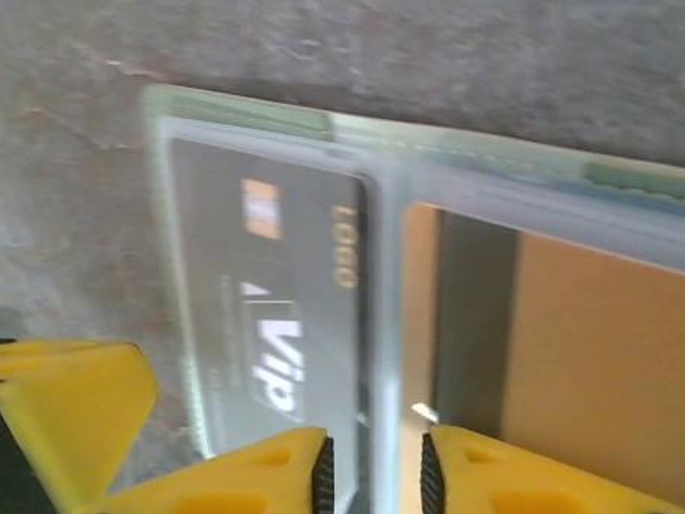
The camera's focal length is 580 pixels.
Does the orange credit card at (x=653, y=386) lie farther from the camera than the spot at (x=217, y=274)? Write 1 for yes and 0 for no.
0

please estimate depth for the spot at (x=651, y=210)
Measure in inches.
It's roughly 3 in from the lens.

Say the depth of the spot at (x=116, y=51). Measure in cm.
That's 14 cm.

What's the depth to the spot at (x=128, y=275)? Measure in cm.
The depth is 18 cm.

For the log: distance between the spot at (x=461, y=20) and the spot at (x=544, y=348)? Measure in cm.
It's about 5 cm.

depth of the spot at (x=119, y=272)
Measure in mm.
That's 182 mm.

